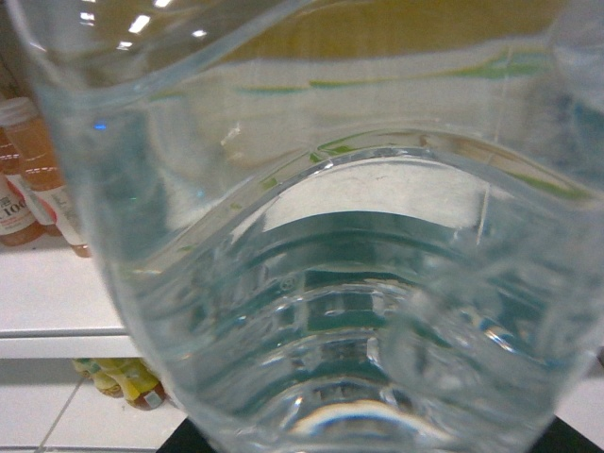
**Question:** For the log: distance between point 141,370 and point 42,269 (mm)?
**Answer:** 210 mm

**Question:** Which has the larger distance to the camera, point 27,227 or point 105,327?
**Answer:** point 27,227

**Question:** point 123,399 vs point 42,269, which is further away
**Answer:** point 123,399

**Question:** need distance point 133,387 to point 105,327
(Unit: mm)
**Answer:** 249 mm

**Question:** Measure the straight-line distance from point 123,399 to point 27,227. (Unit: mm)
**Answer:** 324 mm

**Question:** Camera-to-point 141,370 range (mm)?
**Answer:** 581 mm

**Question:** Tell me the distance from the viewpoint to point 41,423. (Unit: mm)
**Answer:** 634 mm

